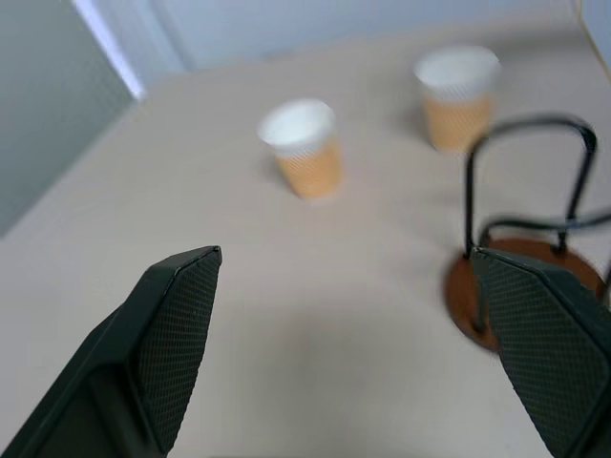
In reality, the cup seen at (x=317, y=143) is 2.6 inches wide.
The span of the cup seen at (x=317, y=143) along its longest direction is 4.1 inches.
